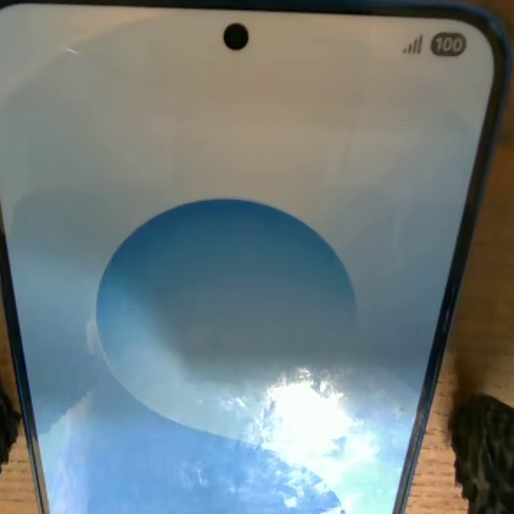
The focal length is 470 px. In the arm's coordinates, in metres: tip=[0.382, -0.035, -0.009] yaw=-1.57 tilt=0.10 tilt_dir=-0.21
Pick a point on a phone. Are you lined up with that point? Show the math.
Phone: pixel (236, 142)
Where the gripper would land: (227, 421)
Gap right in the picture ≈ 0.000 m
Gap up in the picture ≈ 0.056 m
Picture right, in the arm's axes = (cos(yaw), sin(yaw)) = (cos(-1.57), sin(-1.57)) = (0.001, -1.000)
Picture up, in the arm's axes = (-sin(yaw), cos(yaw)) = (1.000, 0.001)
Move = gap right × picture right + gap up × picture up = 0.000 × (0.001, -1.000) + 0.056 × (1.000, 0.001) = (0.056, 0.000) m
Goal = tip + move = (0.382, -0.035) + (0.056, 0.000) = (0.438, -0.035) m
Length of the move = √(0.056² + 0.000²) = 0.056 m
Lined up (within 0.02 m)? 0.056 ≥ 0.02, so no
